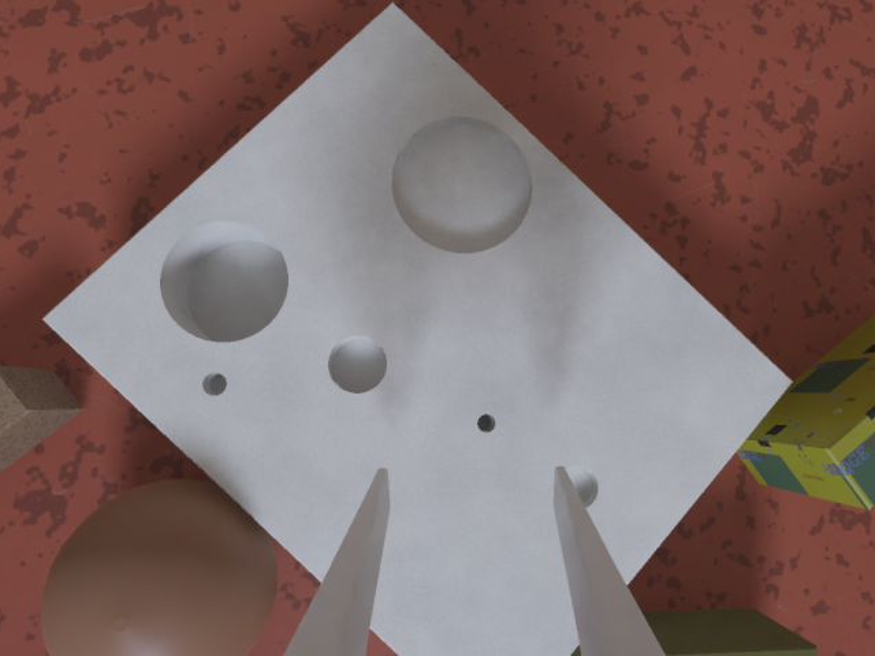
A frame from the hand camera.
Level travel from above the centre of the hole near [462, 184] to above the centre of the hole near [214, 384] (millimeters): 106 millimeters
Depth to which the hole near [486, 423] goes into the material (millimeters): 11 millimeters
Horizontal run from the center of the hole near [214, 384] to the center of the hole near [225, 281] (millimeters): 34 millimeters
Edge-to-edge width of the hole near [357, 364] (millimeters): 19 millimeters
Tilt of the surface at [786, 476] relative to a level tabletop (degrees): 90 degrees
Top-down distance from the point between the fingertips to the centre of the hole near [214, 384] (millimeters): 86 millimeters
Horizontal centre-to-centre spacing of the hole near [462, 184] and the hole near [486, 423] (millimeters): 83 millimeters
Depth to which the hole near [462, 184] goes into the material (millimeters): 6 millimeters
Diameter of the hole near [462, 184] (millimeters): 49 millimeters
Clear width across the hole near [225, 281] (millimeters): 40 millimeters
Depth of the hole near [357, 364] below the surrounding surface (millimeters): 10 millimeters
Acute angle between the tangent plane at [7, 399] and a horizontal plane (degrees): 1 degree
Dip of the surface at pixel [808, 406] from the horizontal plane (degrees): 90 degrees
